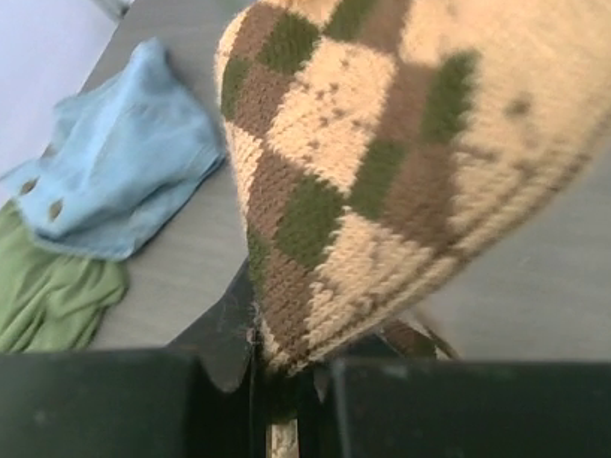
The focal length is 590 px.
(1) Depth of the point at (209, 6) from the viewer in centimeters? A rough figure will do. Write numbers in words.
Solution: seventy-nine centimetres
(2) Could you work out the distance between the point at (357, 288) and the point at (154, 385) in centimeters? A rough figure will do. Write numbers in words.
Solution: five centimetres
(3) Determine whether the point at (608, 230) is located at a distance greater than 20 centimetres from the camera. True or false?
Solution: true
